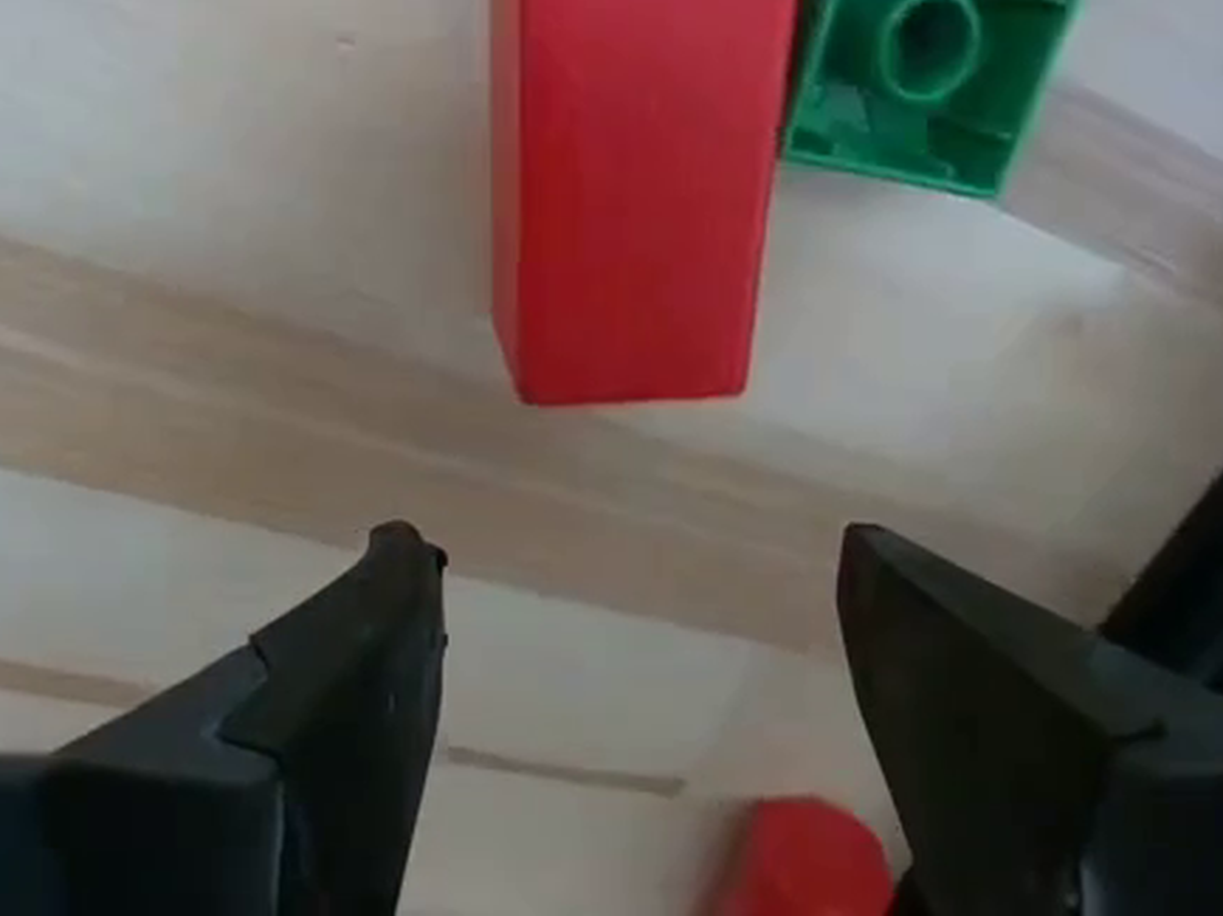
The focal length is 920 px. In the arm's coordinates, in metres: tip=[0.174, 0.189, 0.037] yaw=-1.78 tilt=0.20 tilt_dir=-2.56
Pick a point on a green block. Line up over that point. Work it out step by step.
Green block: at (939, 15)
Where the gripper would land: (574, 391)
Offset right in the image ≈ 0.048 m
Offset up in the image ≈ 0.058 m
Image right, in the arm's axes = (cos(yaw), sin(yaw)) = (cos(-1.78), sin(-1.78)) = (-0.208, -0.978)
Image up, in the arm's axes = (-sin(yaw), cos(yaw)) = (0.978, -0.208)
Move = offset right × image right + offset up × image up = 0.048 × (-0.208, -0.978) + 0.058 × (0.978, -0.208) = (0.047, -0.059) m
Target = tip + move = (0.174, 0.189) + (0.047, -0.059) = (0.221, 0.130) m
Length of the move = √(0.047² + (-0.059)²) = 0.075 m
Already lined up (within 0.02 m)? 0.075 ≥ 0.02, so no
